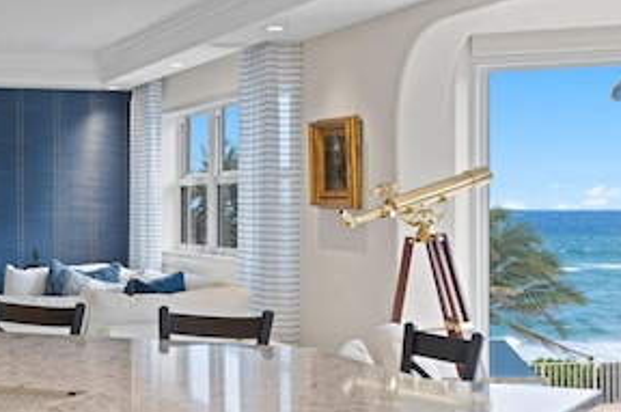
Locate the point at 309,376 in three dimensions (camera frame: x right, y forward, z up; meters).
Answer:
(0.00, 3.03, -0.42)

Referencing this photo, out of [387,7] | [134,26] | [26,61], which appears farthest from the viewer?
[26,61]

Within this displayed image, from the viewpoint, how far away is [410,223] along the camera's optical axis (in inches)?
232

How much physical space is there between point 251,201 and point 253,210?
6cm

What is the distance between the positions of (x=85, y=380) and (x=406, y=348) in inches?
37.2

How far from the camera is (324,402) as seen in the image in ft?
8.64

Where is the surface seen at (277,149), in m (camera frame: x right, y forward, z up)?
(-0.20, 7.25, 0.33)

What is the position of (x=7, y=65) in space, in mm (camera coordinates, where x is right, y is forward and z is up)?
(-2422, 9514, 1126)

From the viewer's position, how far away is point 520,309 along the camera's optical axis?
22.3 feet

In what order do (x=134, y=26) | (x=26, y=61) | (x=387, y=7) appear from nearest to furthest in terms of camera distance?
(x=387, y=7) → (x=134, y=26) → (x=26, y=61)

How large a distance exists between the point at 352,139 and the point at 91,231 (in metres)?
4.76

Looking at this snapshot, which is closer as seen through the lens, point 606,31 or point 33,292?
point 606,31

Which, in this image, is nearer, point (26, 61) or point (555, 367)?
point (555, 367)

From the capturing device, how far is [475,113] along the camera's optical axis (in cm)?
669

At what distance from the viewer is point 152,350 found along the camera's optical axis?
11.4 ft

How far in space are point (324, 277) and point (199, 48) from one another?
1631 millimetres

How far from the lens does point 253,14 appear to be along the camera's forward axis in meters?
6.45

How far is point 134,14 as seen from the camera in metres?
7.48

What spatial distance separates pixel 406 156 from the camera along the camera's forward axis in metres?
6.33

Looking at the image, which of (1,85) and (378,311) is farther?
(1,85)

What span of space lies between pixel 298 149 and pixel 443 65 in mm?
1254

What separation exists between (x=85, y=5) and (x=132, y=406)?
4.99m

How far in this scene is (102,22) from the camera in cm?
781
